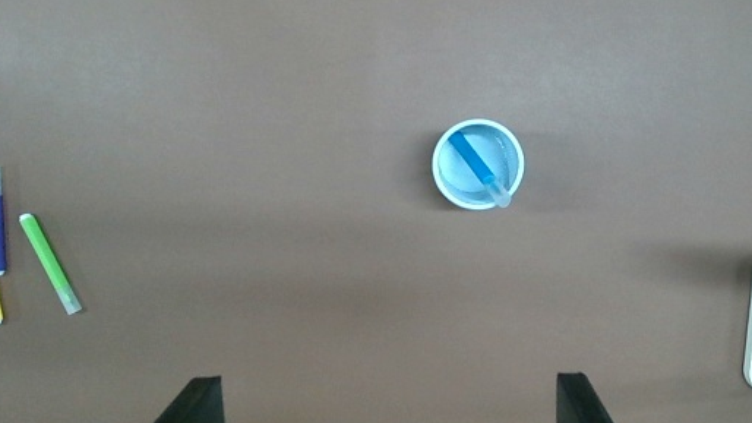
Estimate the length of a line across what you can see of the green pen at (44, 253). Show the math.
True span ~ 13.3 cm
Edge pixels: (24, 214), (75, 312)
Apparent span = sqrt((75 - 24)**2 + (312 - 214)**2) = 110 px
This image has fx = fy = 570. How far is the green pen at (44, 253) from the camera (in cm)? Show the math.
Depth = focal length * true span / apparent span = 570 * 13.3 / 110 = 68.9 cm
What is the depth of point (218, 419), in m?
0.148
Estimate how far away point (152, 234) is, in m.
0.677
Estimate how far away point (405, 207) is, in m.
0.663
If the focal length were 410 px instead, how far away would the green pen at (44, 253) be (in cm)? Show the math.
Depth = focal length * true span / apparent span = 410 * 13.3 / 110 = 49.6 cm
